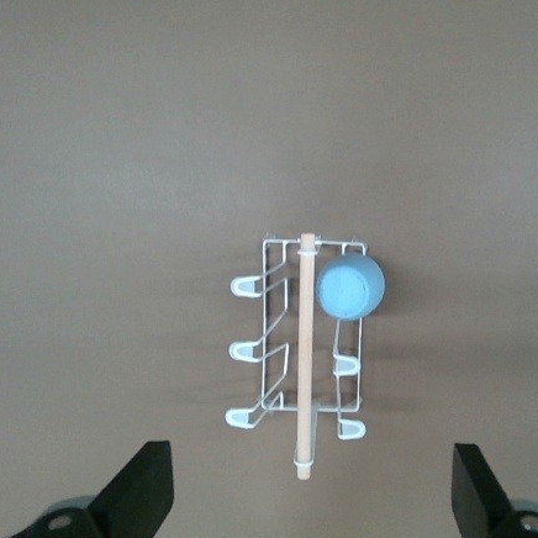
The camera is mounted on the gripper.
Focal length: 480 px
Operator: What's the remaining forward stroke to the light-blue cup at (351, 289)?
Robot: ~12.4 in
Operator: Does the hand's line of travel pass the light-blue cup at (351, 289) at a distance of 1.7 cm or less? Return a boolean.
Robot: false
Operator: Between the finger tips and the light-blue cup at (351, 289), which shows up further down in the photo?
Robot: the finger tips
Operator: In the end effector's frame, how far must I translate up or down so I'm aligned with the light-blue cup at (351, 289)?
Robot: up: 1.5 in
